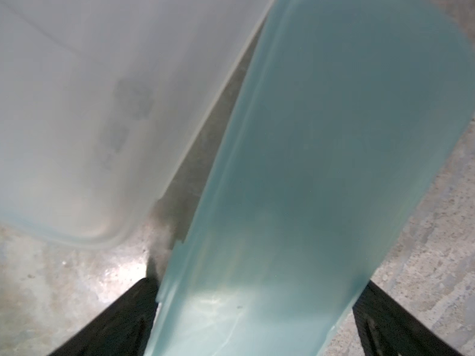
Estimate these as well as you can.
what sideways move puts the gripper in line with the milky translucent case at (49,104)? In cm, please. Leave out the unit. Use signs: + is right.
-6.9
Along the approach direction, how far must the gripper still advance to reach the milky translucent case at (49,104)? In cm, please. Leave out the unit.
1.0
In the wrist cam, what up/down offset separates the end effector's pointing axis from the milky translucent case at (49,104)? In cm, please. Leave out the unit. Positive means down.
-7.6
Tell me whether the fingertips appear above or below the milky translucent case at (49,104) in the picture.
below
